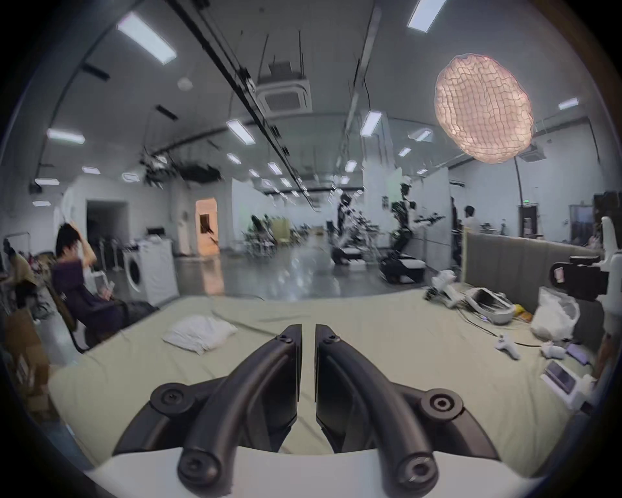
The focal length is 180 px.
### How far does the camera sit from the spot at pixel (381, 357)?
495mm from the camera.

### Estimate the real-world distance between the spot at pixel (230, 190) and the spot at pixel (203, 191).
Roughly 1190mm in a straight line.

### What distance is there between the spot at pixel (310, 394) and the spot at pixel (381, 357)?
Just about 257mm.

